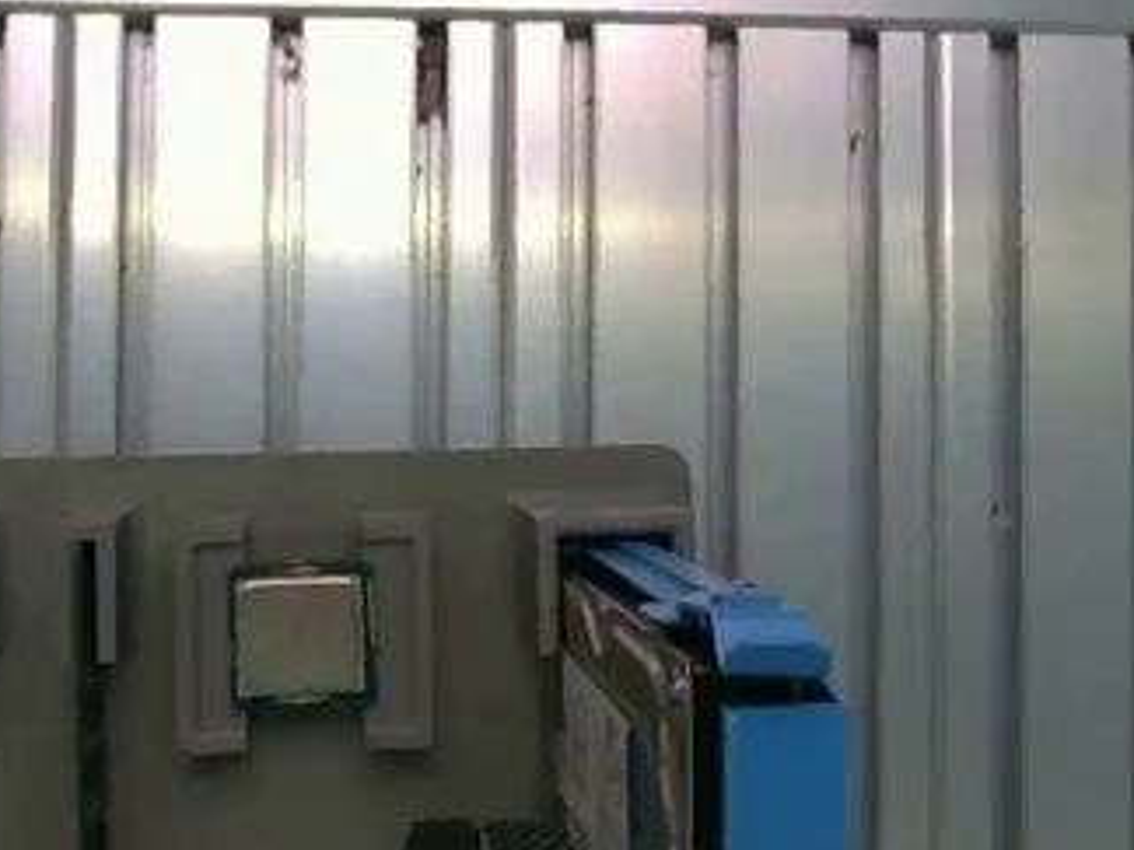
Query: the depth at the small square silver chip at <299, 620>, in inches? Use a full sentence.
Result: The depth of the small square silver chip at <299, 620> is 14 inches.
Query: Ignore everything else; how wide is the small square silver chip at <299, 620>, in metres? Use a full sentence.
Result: From the image, the width of the small square silver chip at <299, 620> is estimated at 0.03 metres.
